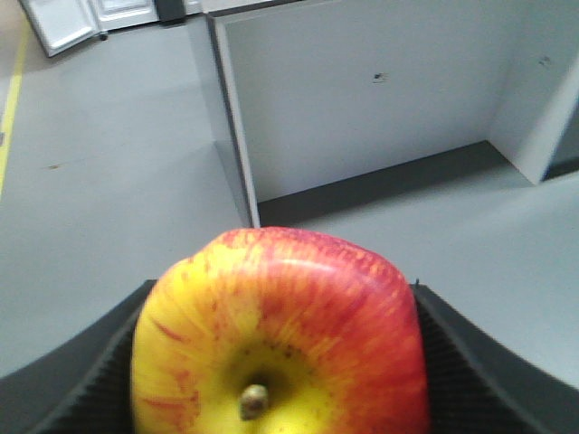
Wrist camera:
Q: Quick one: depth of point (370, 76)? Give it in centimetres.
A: ~155 cm.
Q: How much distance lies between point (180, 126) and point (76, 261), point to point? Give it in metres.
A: ~0.85 m.
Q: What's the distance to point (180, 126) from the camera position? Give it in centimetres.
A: ~221 cm.
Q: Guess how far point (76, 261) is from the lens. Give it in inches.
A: ~66 in.
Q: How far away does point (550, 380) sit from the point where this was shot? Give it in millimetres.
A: ~82 mm.
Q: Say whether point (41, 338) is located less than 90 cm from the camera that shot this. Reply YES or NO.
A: NO.
